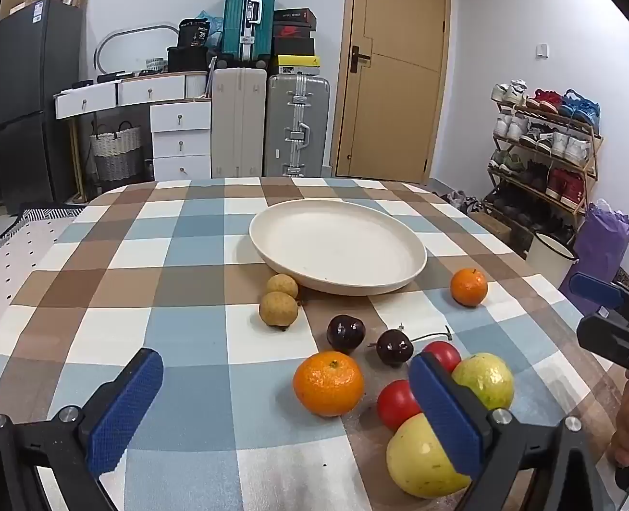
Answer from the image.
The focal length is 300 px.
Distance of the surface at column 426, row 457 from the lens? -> 0.12 m
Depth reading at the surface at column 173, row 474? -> 0.13 m
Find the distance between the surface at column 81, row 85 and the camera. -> 1.31 m
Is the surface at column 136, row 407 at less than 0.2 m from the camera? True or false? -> True
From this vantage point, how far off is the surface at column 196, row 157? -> 1.73 m
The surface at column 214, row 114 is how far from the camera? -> 1.60 m
